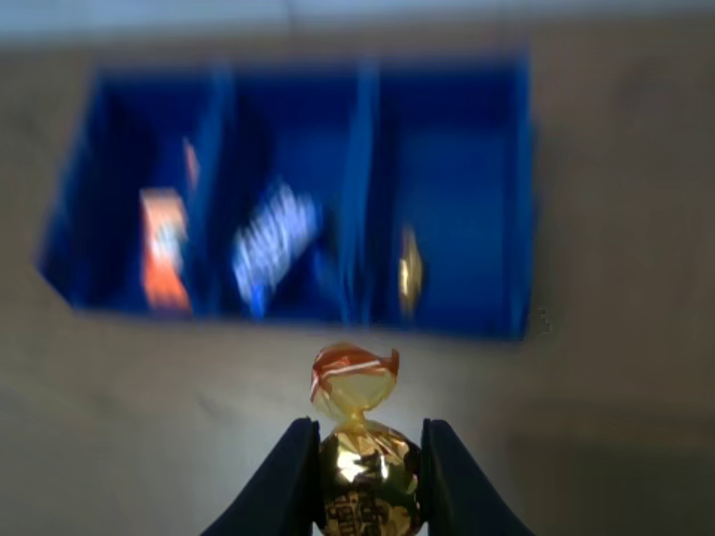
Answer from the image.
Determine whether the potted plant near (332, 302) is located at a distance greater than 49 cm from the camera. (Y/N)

Not found.

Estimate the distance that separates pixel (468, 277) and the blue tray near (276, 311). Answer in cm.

13.1

